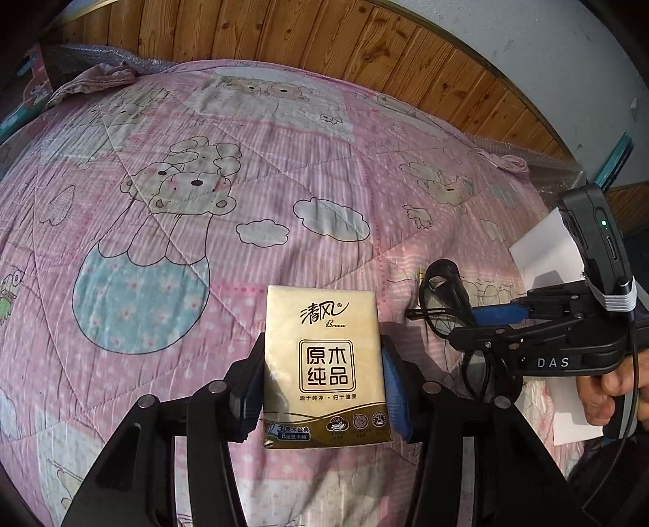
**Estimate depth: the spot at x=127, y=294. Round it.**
13cm

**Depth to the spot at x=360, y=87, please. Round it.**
39cm

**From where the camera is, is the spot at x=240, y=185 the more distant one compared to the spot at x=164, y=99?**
nope

